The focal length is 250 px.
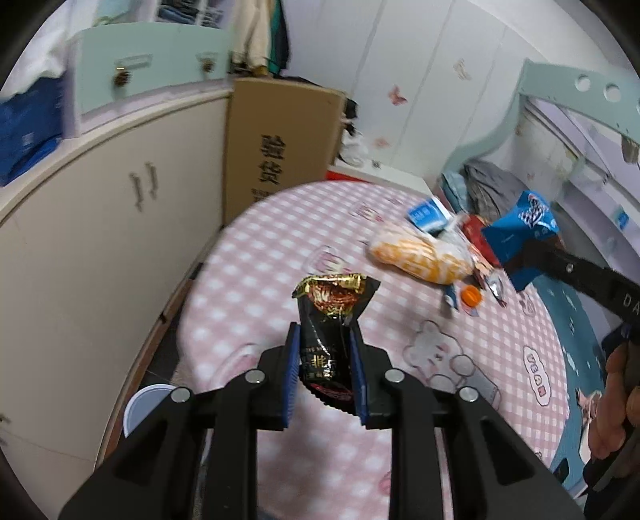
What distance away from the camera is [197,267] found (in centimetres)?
107.0

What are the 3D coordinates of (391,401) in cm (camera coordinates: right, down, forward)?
(2.2, 4.3, 6.9)

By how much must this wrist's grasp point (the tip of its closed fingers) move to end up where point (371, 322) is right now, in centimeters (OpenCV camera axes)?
(4.9, 1.9, 10.2)

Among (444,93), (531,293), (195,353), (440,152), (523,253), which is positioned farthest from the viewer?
(440,152)

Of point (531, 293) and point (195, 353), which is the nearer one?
point (195, 353)

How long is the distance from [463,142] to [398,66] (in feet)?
2.21

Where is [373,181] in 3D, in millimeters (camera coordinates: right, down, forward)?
(301, -504, 1364)

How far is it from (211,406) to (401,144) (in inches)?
68.56

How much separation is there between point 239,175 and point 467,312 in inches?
41.04

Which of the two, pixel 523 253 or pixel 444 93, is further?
pixel 444 93

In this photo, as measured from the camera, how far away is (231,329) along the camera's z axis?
193 millimetres

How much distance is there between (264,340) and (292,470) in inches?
4.26

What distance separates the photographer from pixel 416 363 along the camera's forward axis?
0.21 meters

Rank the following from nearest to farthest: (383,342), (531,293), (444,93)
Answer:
(383,342), (531,293), (444,93)

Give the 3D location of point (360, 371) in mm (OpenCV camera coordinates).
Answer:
(14, 38, 83)

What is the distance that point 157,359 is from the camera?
74.7cm

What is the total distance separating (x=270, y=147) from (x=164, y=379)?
1001 mm

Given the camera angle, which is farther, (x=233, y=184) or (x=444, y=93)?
(x=444, y=93)

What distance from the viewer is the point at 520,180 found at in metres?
1.30

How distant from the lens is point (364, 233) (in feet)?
1.10

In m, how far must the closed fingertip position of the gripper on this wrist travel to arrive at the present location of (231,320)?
0.10

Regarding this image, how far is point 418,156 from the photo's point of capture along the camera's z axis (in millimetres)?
1490

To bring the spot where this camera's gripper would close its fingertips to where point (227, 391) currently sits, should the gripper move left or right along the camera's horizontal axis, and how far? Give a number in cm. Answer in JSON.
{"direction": "left", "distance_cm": 3.1}

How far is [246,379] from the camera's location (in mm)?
76

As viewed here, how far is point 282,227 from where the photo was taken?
30.5 cm

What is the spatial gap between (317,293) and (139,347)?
2.944ft

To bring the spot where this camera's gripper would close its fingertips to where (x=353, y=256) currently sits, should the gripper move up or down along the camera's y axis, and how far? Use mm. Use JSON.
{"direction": "up", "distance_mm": 48}
